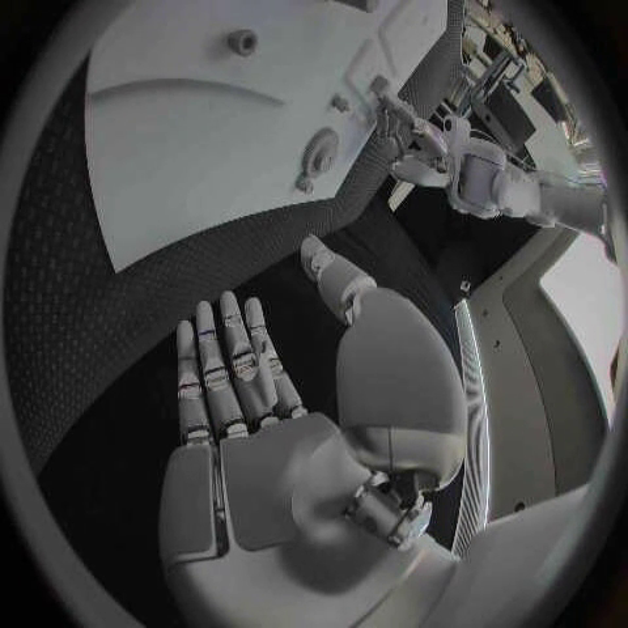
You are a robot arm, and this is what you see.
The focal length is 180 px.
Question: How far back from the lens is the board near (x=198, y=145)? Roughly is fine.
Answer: 4 in.

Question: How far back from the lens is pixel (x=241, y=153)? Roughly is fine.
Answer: 5 in.

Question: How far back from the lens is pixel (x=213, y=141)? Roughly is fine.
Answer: 4 in.

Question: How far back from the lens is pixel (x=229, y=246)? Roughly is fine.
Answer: 9 in.

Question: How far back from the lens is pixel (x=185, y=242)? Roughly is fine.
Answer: 6 in.

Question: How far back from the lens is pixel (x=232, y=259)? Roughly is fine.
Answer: 10 in.

